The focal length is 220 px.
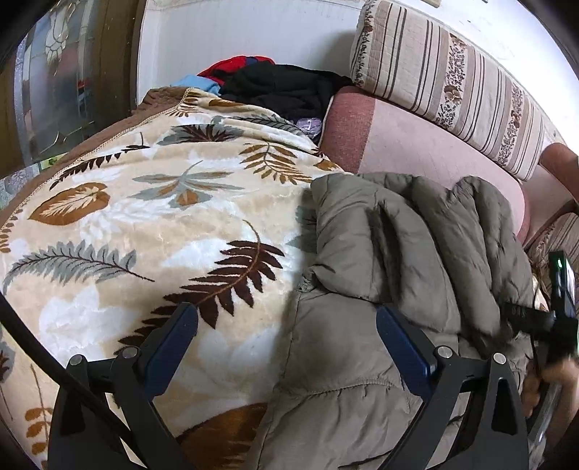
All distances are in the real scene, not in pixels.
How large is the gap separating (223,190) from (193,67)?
0.77m

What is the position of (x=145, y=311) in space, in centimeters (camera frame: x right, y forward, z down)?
(-12.5, 16.0, 6.1)

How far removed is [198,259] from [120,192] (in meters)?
0.19

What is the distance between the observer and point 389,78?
1.281 ft

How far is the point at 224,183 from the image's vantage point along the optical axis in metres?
0.33

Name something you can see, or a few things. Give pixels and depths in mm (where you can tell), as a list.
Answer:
- glass door (54, 90)
- olive-grey quilted jacket (398, 253): 186 mm
- leaf-patterned blanket (144, 234): 216 mm
- striped cushion (453, 79)

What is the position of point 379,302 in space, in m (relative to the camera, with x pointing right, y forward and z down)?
(0.084, 0.189, 0.057)

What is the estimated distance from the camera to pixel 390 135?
0.44m

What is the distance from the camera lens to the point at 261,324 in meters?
0.19

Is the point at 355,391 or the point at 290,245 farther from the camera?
the point at 290,245

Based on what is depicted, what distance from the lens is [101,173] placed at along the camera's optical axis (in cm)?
27.8

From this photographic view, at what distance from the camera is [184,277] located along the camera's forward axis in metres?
0.19

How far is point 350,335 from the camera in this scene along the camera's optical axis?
0.16 m

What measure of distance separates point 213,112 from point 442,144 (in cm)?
59.5

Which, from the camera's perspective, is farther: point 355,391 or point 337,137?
point 337,137

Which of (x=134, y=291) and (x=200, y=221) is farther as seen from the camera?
(x=200, y=221)

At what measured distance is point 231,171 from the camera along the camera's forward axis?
354 mm

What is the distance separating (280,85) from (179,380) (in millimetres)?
667
